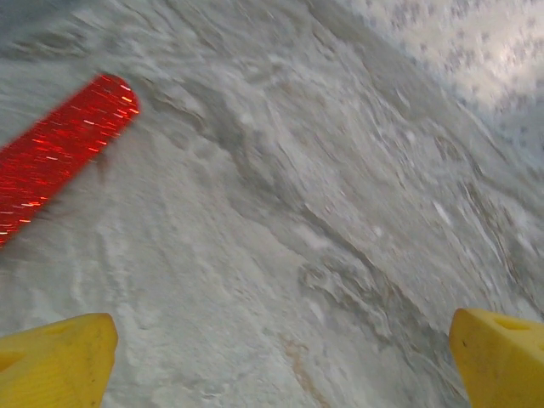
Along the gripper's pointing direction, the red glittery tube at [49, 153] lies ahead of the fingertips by 131 millimeters.
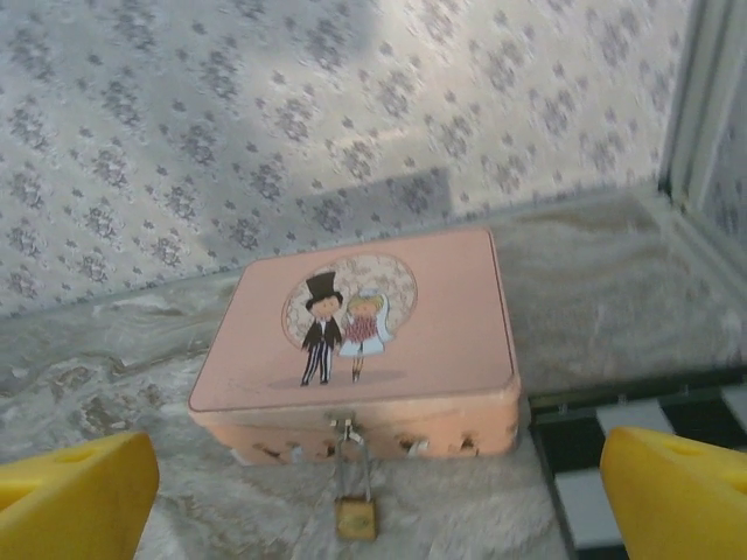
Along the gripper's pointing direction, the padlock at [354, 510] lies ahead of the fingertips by 150 millimeters.
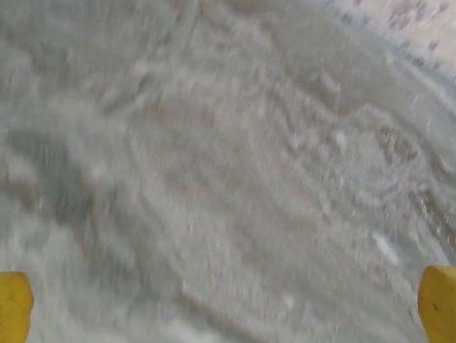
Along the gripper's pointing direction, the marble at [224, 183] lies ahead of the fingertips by 212 millimeters.
